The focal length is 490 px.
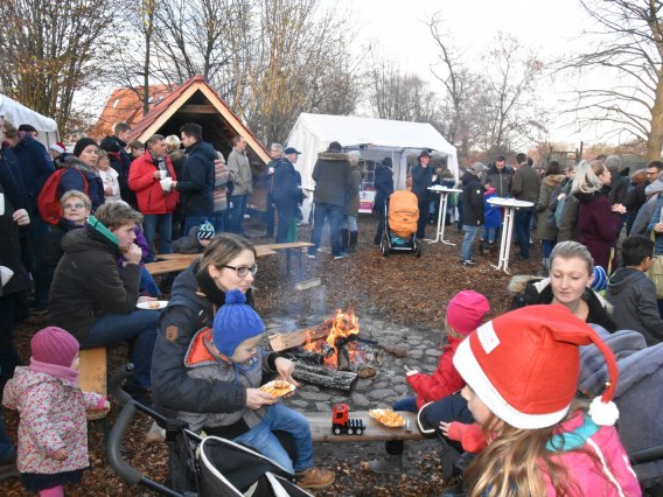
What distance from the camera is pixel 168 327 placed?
2.90 m

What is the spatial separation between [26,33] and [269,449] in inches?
662

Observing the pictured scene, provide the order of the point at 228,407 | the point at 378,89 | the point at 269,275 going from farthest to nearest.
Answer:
the point at 378,89 > the point at 269,275 > the point at 228,407

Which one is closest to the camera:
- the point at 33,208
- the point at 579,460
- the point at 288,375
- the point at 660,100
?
the point at 579,460

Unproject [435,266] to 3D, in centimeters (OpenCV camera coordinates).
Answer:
(235, 41, 1102)

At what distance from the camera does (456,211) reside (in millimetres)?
16911

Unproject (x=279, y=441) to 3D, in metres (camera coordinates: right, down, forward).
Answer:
(-0.34, 1.27, 3.25)

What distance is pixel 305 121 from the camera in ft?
54.0

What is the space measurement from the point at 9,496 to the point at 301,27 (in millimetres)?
22066

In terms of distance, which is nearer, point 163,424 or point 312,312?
point 163,424

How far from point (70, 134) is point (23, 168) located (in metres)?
13.6

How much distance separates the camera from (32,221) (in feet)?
22.2

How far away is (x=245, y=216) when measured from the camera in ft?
53.0

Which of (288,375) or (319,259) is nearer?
(288,375)

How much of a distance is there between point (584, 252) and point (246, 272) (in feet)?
8.14

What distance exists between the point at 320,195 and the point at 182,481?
8.87m

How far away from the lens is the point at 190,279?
3129 mm

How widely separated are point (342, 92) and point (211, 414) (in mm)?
27594

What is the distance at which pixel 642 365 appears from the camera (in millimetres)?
2353

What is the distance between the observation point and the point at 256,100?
22.4m

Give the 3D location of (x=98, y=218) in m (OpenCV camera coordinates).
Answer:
(-2.07, -0.26, 4.41)

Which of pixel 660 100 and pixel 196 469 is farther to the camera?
pixel 660 100

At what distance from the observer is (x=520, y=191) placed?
1193 cm
